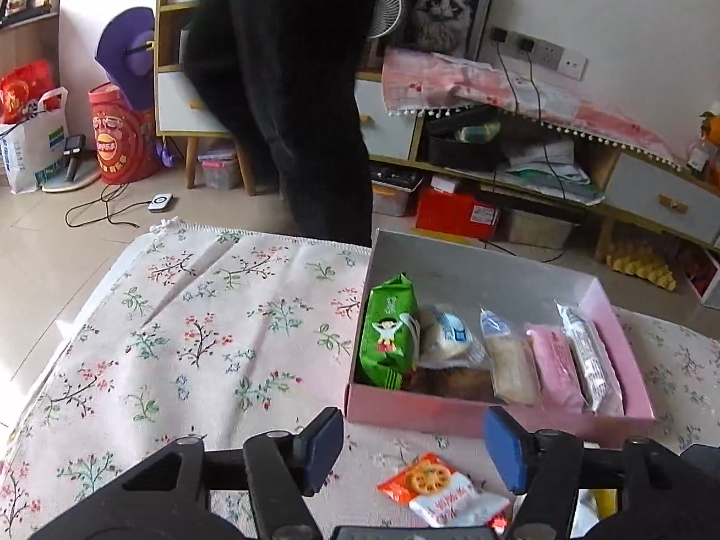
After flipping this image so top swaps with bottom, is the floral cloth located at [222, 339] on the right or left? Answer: Left
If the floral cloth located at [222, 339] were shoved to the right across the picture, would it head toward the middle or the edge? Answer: The middle
